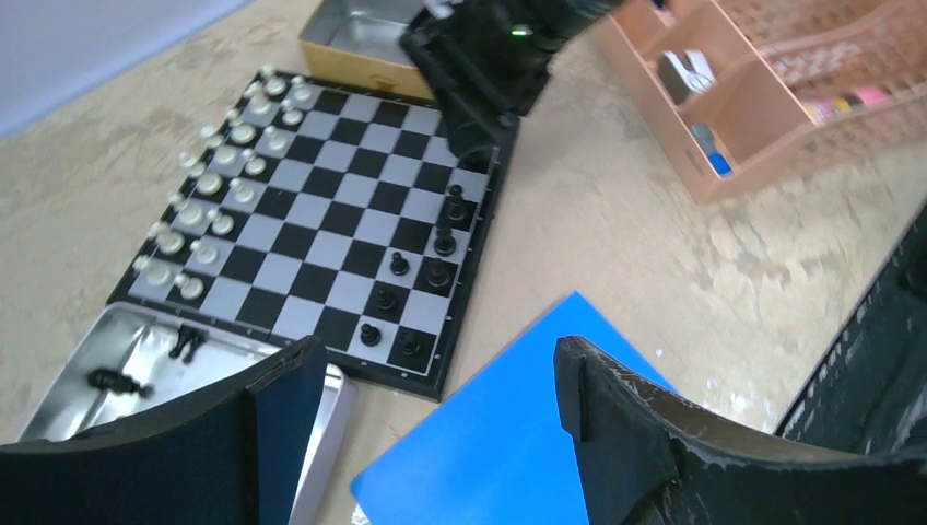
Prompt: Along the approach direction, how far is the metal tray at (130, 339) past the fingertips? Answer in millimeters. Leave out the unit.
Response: 124

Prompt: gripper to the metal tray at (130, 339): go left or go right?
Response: left

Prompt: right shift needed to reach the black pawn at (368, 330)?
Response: No

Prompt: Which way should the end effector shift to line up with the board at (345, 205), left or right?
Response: left

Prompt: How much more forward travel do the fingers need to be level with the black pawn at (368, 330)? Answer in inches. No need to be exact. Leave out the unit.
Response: 5

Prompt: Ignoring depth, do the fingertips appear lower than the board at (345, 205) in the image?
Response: Yes

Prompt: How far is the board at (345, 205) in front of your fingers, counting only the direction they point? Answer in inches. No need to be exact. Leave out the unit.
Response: 9

